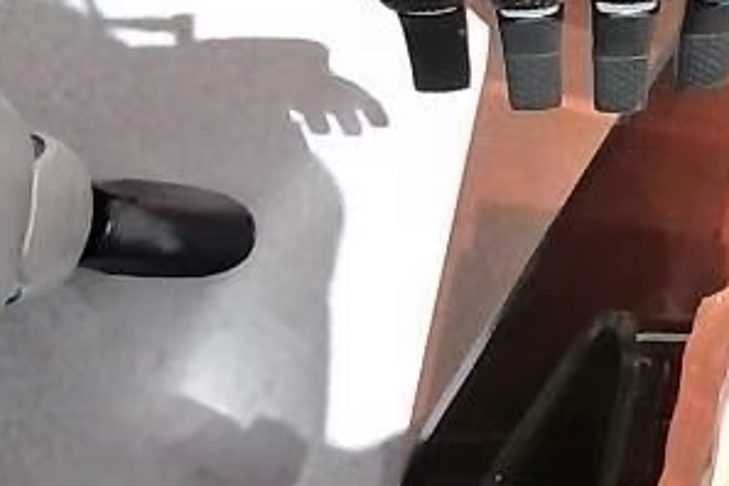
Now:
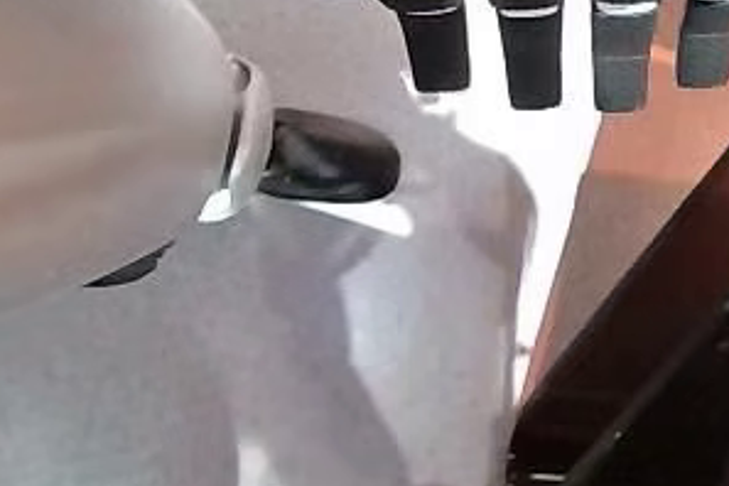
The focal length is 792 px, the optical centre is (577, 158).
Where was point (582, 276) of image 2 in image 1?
[458, 316]
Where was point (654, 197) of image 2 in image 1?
[521, 230]
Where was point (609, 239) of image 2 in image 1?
[482, 276]
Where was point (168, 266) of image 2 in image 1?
out of view
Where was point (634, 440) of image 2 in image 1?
out of view
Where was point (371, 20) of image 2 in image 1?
[212, 75]
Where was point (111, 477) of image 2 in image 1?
out of view
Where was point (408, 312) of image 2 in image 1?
[276, 377]
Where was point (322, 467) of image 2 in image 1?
out of view
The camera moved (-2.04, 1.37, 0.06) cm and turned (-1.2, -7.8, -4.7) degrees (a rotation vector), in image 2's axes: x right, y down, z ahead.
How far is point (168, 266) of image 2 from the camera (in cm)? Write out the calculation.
Match in image 1: out of view, so can't triangulate
Estimated depth ≈ 52.6 cm
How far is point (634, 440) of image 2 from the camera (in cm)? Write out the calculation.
Match in image 1: out of view, so can't triangulate
Estimated depth ≈ 45.6 cm
